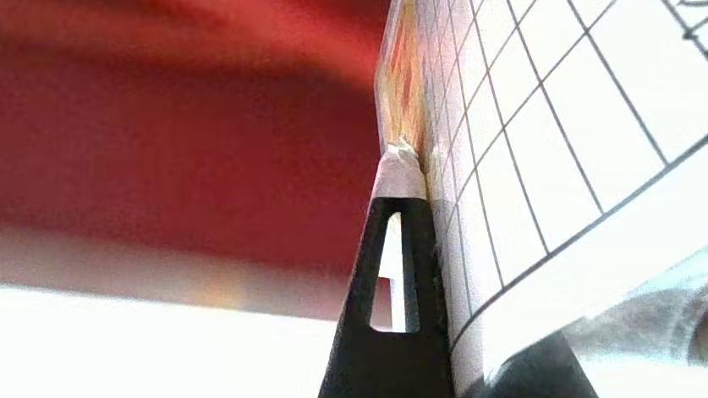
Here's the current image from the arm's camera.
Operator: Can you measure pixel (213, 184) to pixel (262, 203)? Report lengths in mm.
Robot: Around 25 mm, point to point.
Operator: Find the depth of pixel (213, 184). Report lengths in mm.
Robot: The depth is 265 mm.
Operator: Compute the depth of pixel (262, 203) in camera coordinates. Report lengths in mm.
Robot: Close to 272 mm.
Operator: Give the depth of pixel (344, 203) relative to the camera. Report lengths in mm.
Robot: Maybe 286 mm.
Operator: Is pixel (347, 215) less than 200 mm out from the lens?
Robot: no
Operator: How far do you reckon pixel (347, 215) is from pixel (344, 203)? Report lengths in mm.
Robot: Somewhere around 8 mm.
